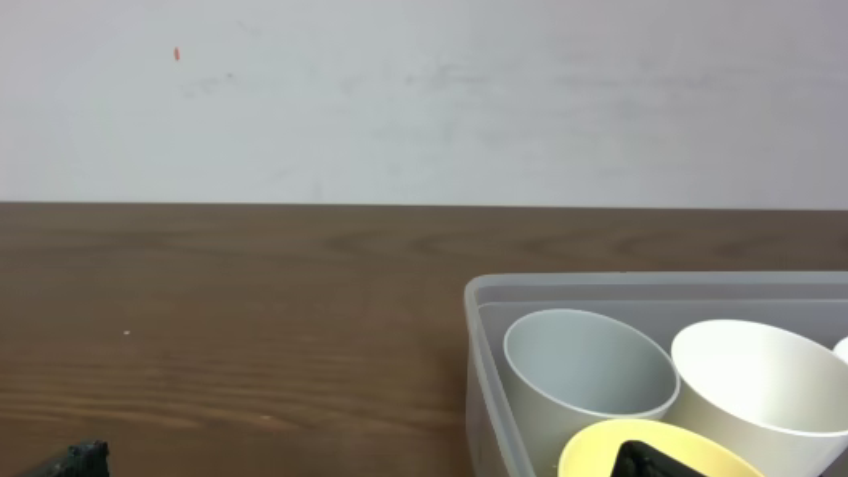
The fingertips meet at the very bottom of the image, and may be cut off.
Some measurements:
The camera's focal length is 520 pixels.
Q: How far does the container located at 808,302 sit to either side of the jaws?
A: Should be 0.252 m to the right.
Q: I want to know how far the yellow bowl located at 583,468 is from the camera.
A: That's 0.201 m.
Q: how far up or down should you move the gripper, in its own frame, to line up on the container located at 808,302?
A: Go 0.062 m down.
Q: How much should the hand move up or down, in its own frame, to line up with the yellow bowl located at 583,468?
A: Go 0.080 m down.
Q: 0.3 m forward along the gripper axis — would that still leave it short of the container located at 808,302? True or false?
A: false
